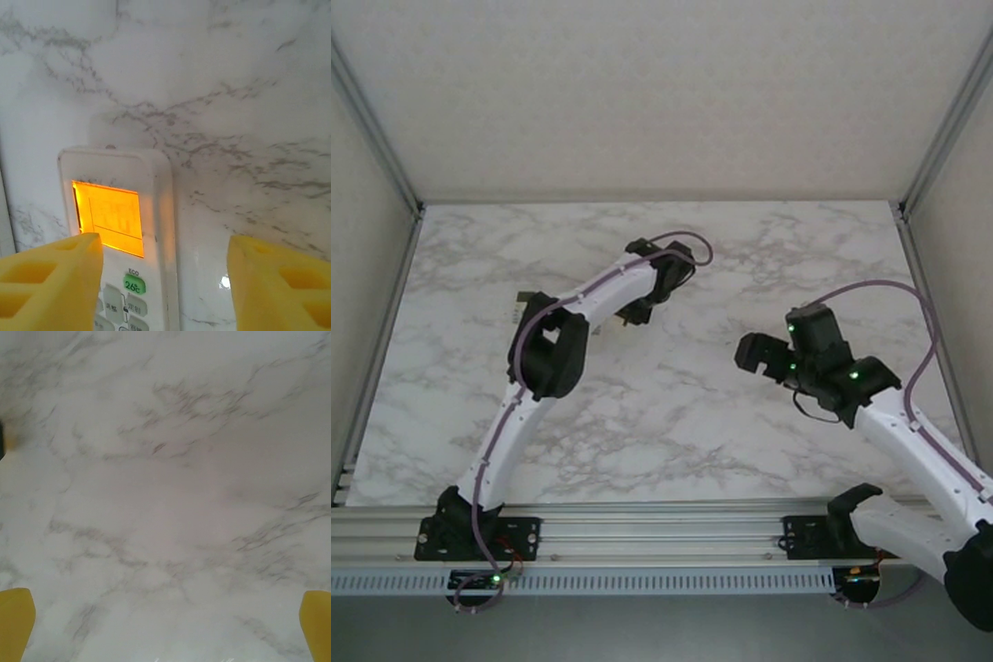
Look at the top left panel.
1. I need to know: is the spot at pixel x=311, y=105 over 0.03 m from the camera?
Yes.
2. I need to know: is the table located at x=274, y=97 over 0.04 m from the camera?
Yes.
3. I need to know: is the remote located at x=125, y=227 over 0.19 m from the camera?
No.
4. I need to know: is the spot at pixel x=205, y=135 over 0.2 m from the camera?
No.
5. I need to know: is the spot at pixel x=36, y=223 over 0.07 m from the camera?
Yes.
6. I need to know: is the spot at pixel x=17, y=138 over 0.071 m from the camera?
Yes.
